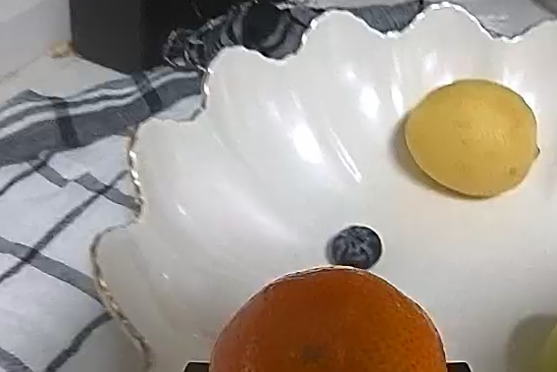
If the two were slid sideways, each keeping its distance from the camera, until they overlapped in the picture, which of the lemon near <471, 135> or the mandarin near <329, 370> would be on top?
the mandarin

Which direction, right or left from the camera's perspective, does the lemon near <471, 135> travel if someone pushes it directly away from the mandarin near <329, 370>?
right

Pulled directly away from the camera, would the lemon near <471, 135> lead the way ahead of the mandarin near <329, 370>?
yes

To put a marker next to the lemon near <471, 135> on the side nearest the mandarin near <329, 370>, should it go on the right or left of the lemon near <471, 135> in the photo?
left

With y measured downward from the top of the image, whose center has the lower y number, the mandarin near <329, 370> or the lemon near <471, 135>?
the lemon

